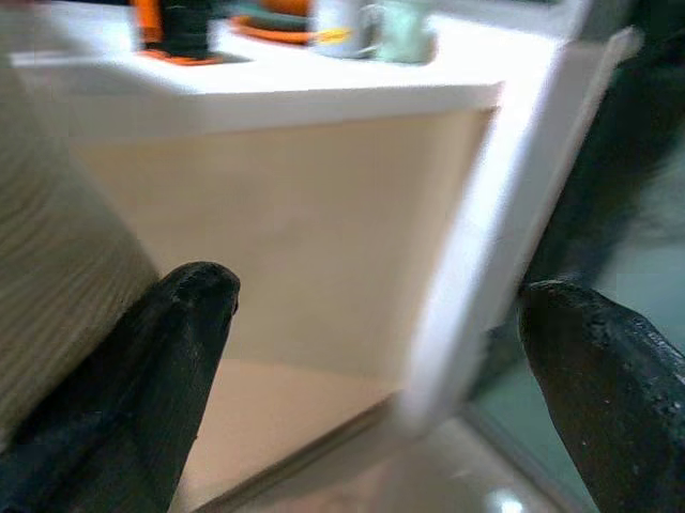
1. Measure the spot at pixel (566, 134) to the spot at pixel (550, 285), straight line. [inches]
Best guess: 24.4 in.
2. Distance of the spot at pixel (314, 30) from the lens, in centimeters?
I'd estimate 58.1 cm.
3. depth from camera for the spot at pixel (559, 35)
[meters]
It's about 0.541 m away.
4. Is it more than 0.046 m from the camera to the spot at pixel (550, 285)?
yes
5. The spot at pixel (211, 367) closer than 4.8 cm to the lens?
no
